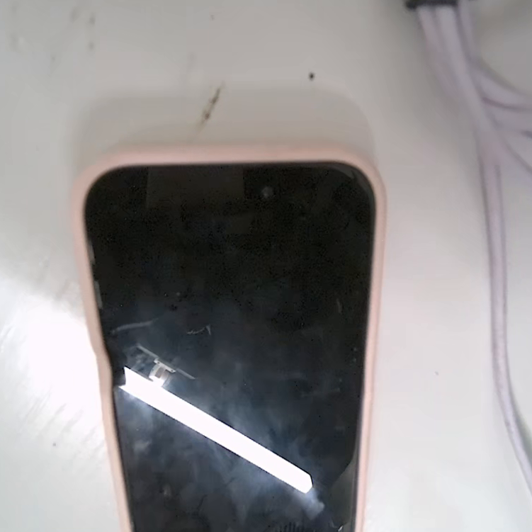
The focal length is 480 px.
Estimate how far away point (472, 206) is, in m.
0.134
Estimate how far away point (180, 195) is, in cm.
11.2
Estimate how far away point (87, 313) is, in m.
0.122
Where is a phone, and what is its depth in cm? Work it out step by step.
Pixel: (230, 394)
Endpoints: (104, 396), (365, 396)
Size in pixels = 365 - 104 = 261 px
True size ≈ 7.3 cm
Depth = focal length × true size / size in pixels = 480 × 7.3 / 261 = 13.4 cm
